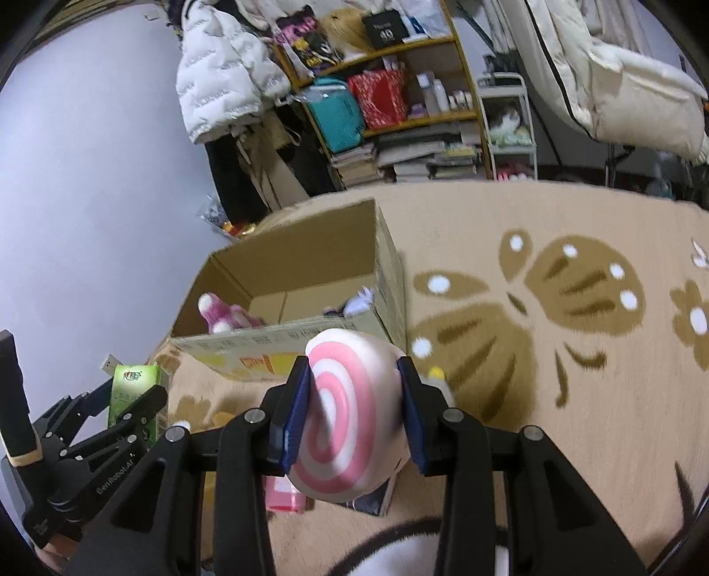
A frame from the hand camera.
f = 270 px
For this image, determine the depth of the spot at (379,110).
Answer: 90.5 cm
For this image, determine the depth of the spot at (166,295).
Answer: 108.5 cm
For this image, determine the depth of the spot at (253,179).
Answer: 110.3 cm
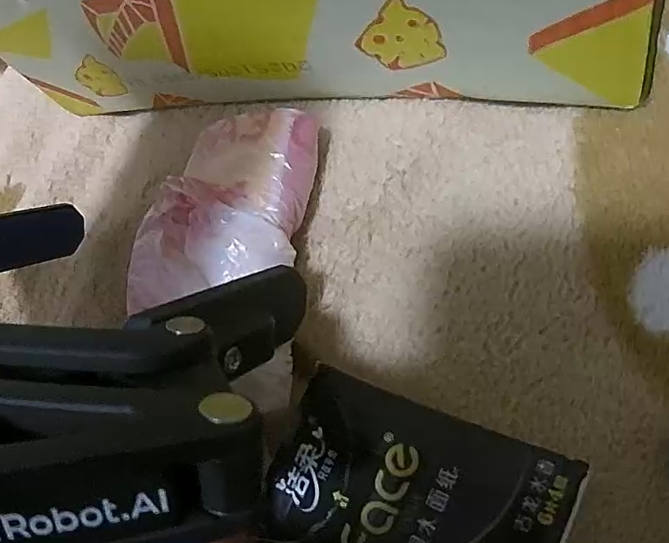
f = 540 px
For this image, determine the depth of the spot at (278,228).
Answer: 14.1 cm
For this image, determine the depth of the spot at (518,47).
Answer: 11.9 cm
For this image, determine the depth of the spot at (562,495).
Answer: 8.9 cm
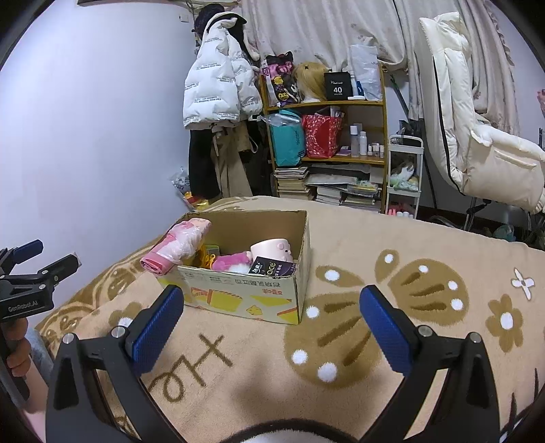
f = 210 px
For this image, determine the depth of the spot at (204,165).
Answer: 118.6 cm
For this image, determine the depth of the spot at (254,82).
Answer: 99.7 cm
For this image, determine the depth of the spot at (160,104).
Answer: 107.7 cm
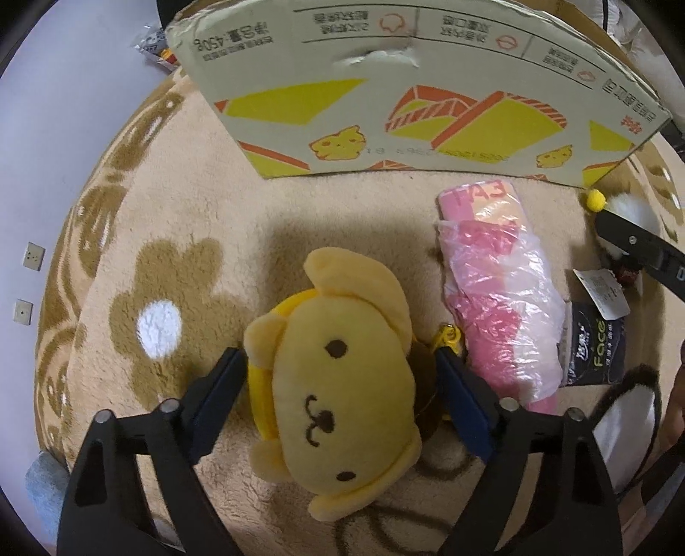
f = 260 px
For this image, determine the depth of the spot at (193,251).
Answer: 14.3 cm
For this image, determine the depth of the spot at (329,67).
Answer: 6.9 cm
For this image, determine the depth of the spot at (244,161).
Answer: 15.4 cm
